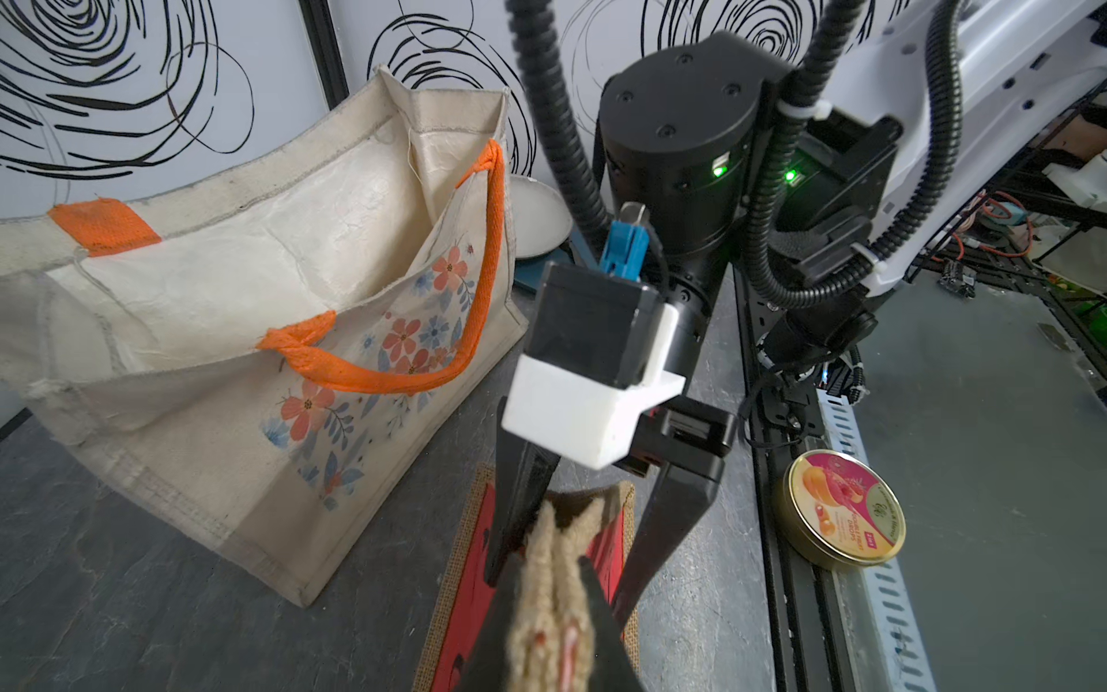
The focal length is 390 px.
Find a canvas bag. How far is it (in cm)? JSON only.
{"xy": [332, 239], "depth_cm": 33.0}
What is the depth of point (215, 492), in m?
0.211
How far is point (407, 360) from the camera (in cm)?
37.0
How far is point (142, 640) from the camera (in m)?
0.281
